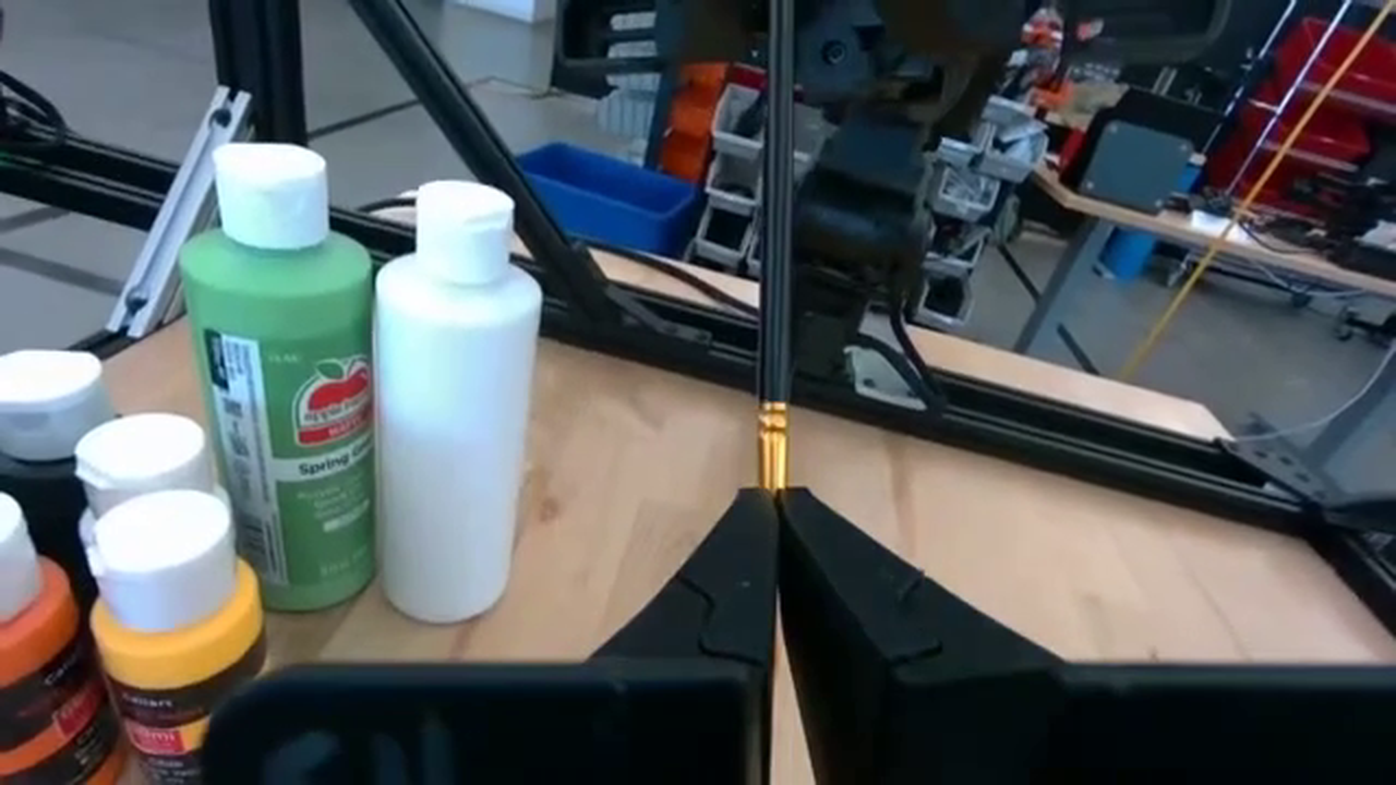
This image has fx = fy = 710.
Prompt: From this photo, how wide is the white-capped paint bottle at (459, 312)? Answer in cm.
Response: 4.6cm.

Prompt: Checking: how far is the larger green bottle at (278, 275) from my camera right now? Answer in cm.
Response: 19.5cm.

